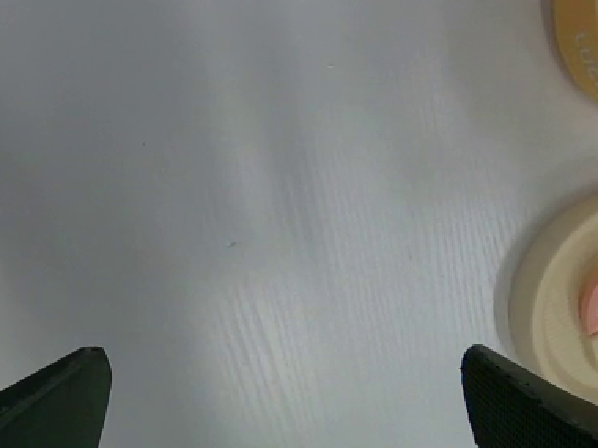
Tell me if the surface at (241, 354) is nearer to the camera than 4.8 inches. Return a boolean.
False
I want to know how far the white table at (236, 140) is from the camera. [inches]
10.9
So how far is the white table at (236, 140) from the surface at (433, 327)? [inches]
5.2
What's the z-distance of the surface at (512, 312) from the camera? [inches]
12.2
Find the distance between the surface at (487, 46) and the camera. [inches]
11.5
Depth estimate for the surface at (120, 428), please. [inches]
11.1
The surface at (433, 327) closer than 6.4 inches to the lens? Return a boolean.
False
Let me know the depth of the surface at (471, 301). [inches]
12.1
